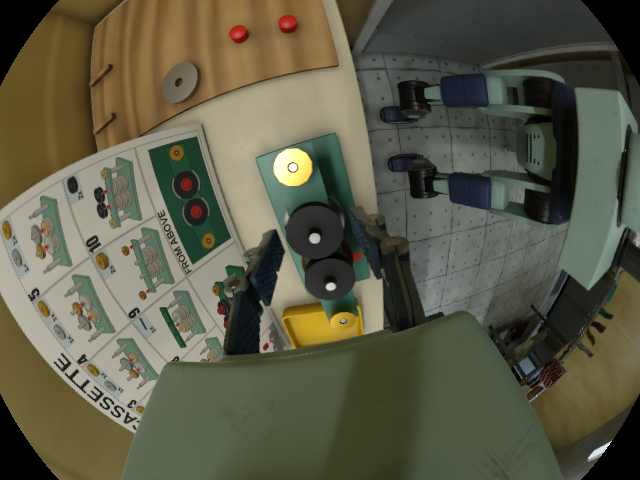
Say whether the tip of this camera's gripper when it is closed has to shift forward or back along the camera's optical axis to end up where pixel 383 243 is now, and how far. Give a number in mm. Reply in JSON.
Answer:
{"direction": "back", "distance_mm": 59}

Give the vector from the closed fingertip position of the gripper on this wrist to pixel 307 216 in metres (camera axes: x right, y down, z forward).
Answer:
(-0.007, -0.020, 0.006)

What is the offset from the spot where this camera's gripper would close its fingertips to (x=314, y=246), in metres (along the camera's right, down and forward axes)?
(-0.001, 0.005, 0.018)

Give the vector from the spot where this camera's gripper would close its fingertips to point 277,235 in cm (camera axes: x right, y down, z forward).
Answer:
(-3.4, -0.4, 1.5)

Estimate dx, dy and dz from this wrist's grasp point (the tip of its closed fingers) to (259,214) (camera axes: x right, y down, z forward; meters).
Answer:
(-0.078, -0.035, 0.109)

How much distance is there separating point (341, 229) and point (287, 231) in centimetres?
4.6

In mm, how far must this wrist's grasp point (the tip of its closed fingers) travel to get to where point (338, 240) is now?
26

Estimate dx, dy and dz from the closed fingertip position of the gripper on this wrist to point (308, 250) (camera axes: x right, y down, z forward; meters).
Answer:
(-0.007, 0.009, 0.019)

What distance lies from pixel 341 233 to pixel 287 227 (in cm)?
4.6

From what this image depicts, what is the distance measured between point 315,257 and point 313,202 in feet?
0.16

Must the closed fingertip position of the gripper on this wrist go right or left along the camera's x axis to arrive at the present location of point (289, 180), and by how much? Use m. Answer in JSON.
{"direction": "left", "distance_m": 0.020}

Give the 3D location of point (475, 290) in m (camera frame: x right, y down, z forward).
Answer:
(1.312, 0.426, 1.438)

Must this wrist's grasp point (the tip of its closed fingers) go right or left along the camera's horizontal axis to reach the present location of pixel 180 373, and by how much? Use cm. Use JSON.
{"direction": "left", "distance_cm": 3.7}

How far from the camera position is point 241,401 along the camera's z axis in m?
0.04

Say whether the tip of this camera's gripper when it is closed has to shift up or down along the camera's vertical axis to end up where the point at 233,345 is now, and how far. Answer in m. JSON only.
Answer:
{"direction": "down", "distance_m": 0.043}

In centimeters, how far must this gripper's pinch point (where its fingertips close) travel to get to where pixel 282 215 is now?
10.9

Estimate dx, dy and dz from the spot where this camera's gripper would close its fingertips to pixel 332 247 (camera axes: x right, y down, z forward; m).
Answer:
(0.015, 0.006, 0.019)

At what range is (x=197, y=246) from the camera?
231 millimetres

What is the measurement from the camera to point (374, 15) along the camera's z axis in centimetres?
39.7

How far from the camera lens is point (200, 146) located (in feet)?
0.73
